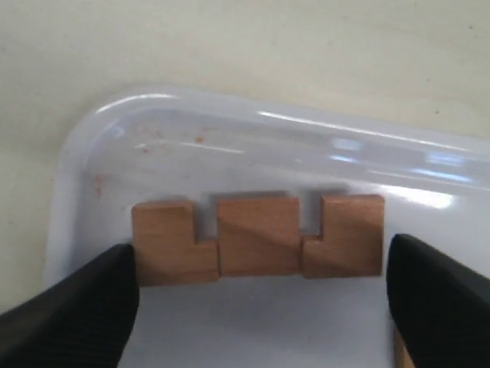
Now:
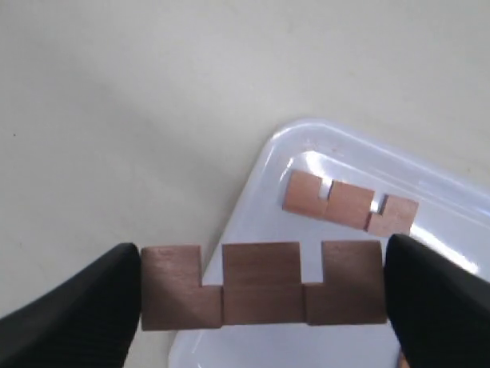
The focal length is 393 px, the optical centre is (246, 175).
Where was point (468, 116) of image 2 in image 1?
[418, 19]
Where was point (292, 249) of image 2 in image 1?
moved
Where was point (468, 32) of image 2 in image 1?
out of view
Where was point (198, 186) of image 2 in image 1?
out of view
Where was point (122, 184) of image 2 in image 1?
out of view
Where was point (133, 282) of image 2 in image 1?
on the gripper
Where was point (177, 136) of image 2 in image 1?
out of view
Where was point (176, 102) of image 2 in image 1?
out of view
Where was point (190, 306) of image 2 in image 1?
moved
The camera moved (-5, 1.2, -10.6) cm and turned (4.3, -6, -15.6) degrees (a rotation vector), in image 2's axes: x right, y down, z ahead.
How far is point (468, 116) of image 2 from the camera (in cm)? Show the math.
Same point in image 1: (418, 19)
Lens distortion: small
Corrected for the turn = (418, 19) rotated by (-4.3, 6, 15.6) degrees = (498, 103)
Parallax in x = 498 - 468 = 30 px
Pixels from centre = 498 - 246 = 252 px
Depth = (focal length × move right - pixels from centre × move ahead) / parallax = (393 × (-5) - 252 × (-10.6)) / 30 = (-1965 - (-2671.2)) / 30 = 706.2 / 30 = 23.5 cm
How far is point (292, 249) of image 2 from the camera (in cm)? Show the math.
Same point in image 1: it moved, so can't triangulate
Depth ≈ 12.2 cm
